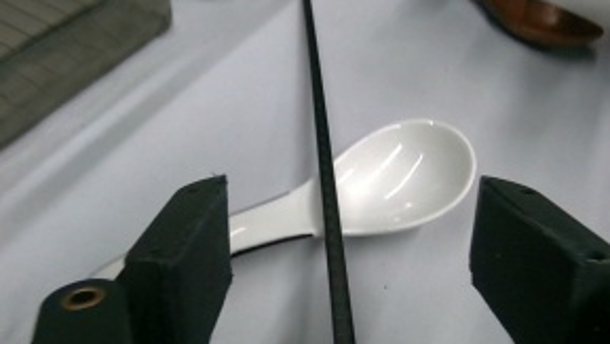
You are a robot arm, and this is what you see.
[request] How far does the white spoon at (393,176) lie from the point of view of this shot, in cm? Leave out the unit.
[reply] 16.9
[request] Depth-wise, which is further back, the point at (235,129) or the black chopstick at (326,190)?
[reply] point at (235,129)
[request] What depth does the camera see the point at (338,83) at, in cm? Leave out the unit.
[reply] 21.2
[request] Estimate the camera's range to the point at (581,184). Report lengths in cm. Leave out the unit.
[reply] 19.6
